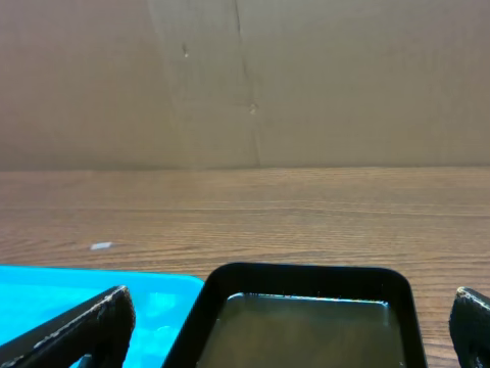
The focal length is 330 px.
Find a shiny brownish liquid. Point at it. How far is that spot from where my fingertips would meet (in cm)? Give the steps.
Where the fingertips would meet: pixel (289, 304), depth ≈ 9.5 cm
Shiny brownish liquid: pixel (296, 332), depth ≈ 30.2 cm
Forward = object depth − fingertip depth = 30.2 − 9.5 = 20.7 cm
Right of the fingertips ≈ 0.6 cm
Down from the fingertips ≈ 10.2 cm
Distance = √(forward² + right² + down²) = √(20.7² + 0.6² + 10.2²) = 23.1 cm
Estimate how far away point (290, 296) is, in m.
0.34
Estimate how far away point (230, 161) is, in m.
0.67
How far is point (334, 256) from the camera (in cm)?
40.3
